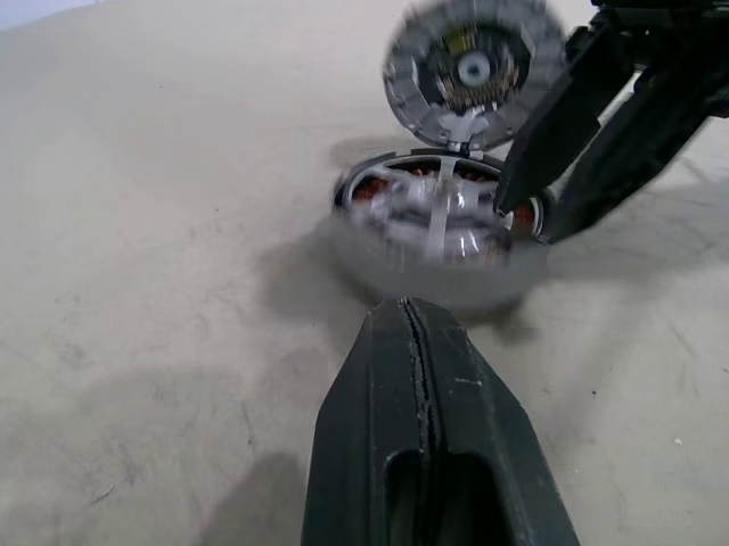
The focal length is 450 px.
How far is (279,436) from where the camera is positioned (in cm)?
14.5

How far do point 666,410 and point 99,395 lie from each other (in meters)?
0.194

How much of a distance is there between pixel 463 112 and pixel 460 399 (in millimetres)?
164

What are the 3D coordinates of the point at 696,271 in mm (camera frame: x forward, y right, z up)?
(185, 140, 1)

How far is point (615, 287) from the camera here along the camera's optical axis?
181mm

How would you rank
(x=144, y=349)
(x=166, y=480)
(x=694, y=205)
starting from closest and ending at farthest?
1. (x=166, y=480)
2. (x=144, y=349)
3. (x=694, y=205)

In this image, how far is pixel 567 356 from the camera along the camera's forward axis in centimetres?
16.0

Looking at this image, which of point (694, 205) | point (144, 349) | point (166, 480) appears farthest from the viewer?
point (694, 205)

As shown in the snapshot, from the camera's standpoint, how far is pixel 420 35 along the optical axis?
189mm

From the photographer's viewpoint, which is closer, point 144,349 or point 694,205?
point 144,349

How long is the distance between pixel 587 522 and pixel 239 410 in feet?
0.364

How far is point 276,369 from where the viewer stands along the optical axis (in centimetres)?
16.4

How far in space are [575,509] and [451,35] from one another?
0.591 ft

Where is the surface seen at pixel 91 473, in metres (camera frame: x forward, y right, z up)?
(0.140, -0.086, -0.063)

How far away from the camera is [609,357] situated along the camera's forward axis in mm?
158

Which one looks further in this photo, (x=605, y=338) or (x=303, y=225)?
(x=303, y=225)

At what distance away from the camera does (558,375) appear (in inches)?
6.08

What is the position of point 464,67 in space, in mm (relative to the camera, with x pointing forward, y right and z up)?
(192, 44, 89)

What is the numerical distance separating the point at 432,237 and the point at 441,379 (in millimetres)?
108

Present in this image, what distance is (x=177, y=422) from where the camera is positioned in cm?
15.0

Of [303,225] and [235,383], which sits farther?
[303,225]

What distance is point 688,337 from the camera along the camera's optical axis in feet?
0.532

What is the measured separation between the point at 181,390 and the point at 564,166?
0.160 meters
